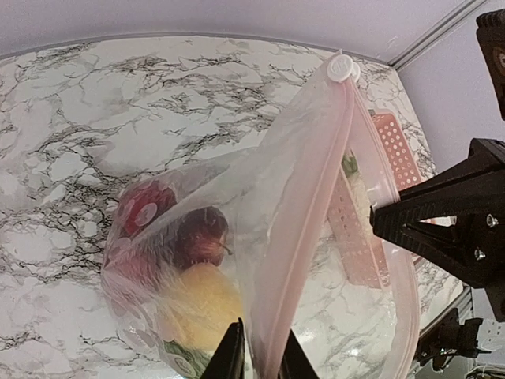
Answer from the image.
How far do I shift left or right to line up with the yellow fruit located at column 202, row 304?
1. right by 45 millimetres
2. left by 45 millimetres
2. left by 45 millimetres

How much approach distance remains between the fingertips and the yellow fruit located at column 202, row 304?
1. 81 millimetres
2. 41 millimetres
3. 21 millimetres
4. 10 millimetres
1. 81 millimetres

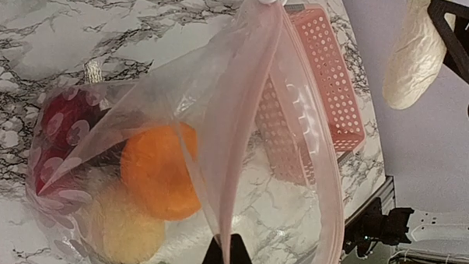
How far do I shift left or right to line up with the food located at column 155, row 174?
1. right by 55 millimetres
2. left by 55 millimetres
2. left by 55 millimetres

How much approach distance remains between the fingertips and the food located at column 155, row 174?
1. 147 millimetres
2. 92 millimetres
2. 92 millimetres

